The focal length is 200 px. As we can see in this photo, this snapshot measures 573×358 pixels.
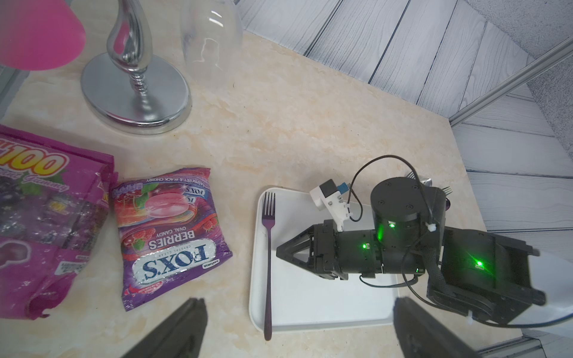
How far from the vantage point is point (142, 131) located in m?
0.319

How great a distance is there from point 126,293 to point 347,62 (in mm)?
712

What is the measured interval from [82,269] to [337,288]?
1.188 feet

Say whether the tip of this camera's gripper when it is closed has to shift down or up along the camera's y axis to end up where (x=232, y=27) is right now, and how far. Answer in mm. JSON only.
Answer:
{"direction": "up", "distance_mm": 222}

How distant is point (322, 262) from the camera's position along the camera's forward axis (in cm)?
26.8

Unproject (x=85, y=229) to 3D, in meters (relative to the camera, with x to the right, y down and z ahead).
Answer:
(-0.233, 0.042, 0.224)

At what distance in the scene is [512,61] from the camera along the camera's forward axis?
2.204 feet

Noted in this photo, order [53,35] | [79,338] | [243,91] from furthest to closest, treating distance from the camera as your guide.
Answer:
[243,91], [79,338], [53,35]

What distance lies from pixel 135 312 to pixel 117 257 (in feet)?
0.227

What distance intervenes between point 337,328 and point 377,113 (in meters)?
0.546

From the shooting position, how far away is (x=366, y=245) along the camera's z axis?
25.7 centimetres

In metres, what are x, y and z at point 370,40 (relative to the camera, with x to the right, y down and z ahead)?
(0.225, -0.398, 0.574)

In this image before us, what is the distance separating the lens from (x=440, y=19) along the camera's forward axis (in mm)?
551

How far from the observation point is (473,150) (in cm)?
75.0

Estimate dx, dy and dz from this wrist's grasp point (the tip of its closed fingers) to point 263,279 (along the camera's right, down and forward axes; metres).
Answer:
(-0.047, 0.084, 0.223)

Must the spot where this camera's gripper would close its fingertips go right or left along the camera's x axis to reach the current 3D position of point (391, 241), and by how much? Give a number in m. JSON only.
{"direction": "right", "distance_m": 0.106}

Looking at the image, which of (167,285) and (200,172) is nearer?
(167,285)

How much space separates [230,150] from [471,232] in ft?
1.196

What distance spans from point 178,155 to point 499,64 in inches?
39.77

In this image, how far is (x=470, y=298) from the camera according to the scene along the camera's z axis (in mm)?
191

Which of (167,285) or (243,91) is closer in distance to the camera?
(167,285)

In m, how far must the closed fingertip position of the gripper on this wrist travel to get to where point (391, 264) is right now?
0.193

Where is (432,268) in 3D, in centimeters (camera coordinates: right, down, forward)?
(14.3, 7.6, 20.5)

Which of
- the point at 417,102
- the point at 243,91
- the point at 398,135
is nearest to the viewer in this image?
the point at 243,91

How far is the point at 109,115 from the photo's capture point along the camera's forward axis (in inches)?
11.84

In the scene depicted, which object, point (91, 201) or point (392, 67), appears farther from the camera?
point (392, 67)

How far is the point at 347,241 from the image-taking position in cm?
27.0
